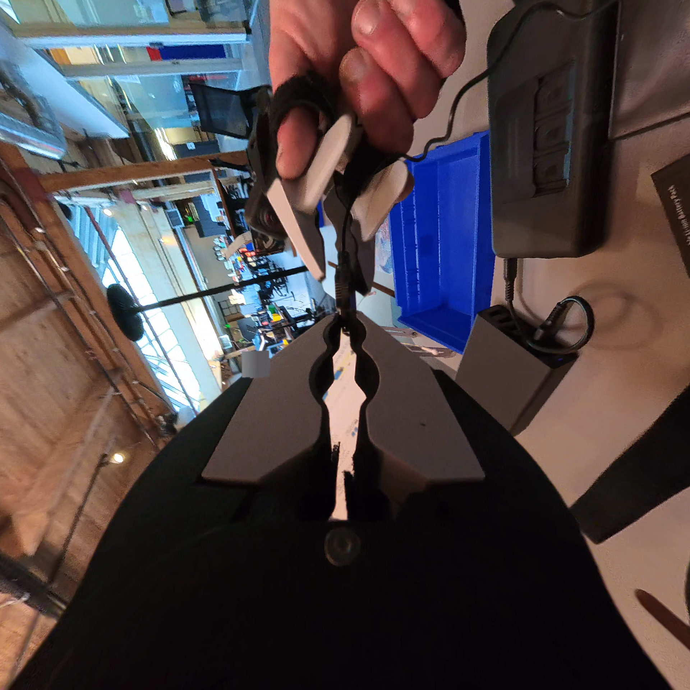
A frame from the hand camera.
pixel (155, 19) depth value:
333 centimetres
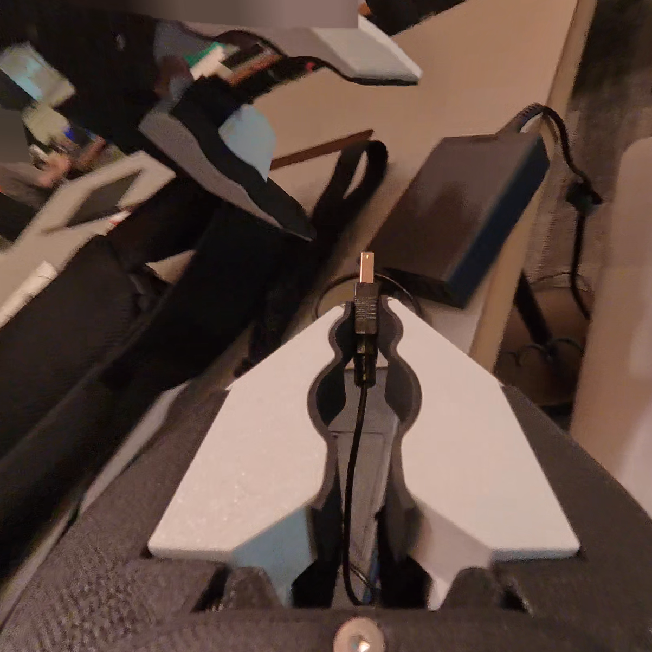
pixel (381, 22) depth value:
58 centimetres
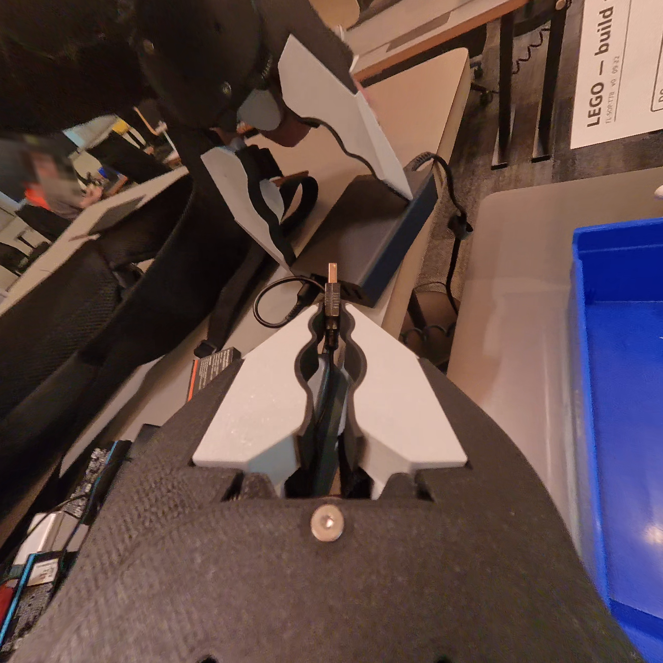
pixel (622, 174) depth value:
36 centimetres
